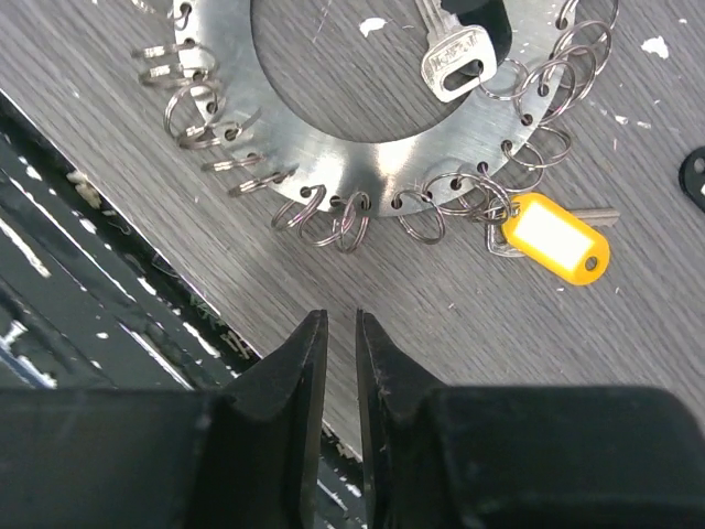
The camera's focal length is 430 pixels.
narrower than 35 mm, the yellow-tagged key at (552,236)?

Yes.

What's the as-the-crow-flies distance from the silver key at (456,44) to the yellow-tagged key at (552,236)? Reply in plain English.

I'd say 78 mm.

